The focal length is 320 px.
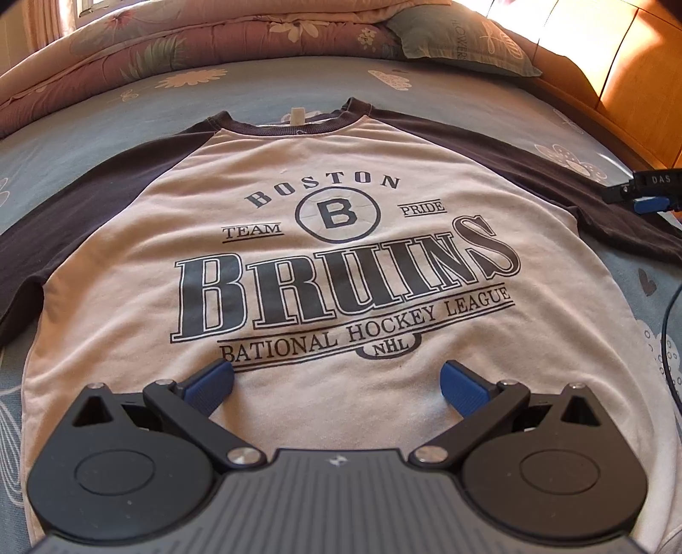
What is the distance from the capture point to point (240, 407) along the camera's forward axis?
136mm

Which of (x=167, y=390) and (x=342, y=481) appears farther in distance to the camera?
(x=167, y=390)

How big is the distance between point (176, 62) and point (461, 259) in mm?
772

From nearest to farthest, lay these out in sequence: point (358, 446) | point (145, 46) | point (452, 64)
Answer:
point (358, 446), point (145, 46), point (452, 64)

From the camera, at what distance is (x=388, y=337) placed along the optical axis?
0.165 m

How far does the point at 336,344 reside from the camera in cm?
16.2

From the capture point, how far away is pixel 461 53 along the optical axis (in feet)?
1.915

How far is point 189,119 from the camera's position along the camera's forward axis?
0.340 metres

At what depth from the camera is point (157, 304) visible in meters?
0.167

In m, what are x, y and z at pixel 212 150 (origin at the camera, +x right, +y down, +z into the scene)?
(-0.124, -0.136, 0.276)

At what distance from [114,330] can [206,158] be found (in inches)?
7.42

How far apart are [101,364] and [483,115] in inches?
22.95

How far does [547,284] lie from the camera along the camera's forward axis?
19.6cm

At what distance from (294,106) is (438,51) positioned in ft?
1.600

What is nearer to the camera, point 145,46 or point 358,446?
point 358,446

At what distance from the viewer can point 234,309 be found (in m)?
0.170

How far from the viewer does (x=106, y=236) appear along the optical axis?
0.188m

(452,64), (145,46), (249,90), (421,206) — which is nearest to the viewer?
(421,206)

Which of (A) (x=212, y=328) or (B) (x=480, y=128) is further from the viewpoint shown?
(B) (x=480, y=128)

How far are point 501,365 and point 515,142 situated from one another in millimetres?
389

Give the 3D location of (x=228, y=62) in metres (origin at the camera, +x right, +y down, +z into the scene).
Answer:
(-0.265, -0.543, 0.592)

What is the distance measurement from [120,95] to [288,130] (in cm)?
49.9

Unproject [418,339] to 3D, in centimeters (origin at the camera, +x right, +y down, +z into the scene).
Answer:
(4.3, 2.8, 16.6)
